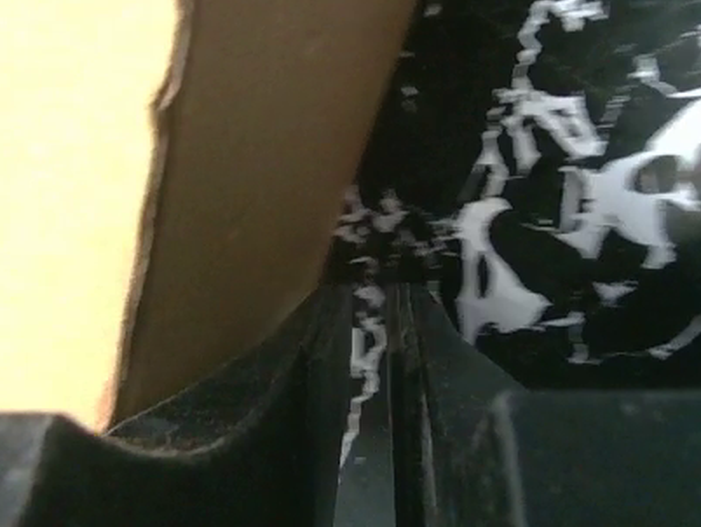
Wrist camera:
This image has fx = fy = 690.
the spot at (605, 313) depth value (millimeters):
123
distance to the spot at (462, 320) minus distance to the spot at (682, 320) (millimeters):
36
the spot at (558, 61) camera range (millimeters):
120
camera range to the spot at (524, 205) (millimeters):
132
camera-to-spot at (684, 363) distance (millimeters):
114
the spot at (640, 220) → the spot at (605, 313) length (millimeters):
19
